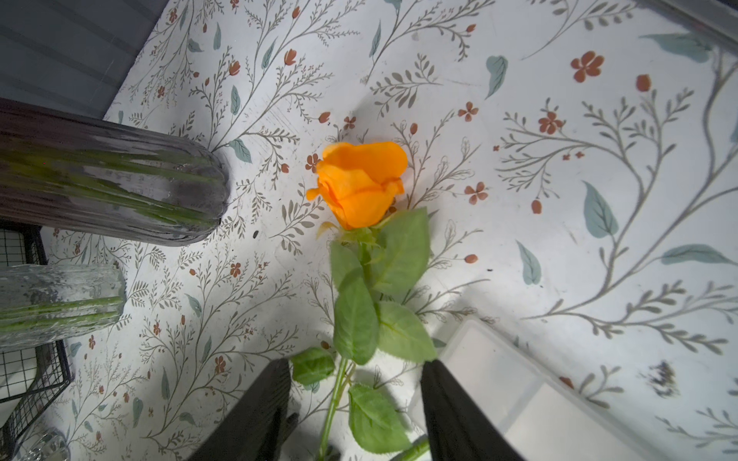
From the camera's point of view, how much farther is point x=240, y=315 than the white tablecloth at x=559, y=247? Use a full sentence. How much farther point x=240, y=315 is than the white tablecloth at x=559, y=247 from the camera: 0.098 m.
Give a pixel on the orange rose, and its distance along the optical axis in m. x=361, y=183, 0.162 m
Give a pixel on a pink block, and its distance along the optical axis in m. There isn't a pink block in this view.
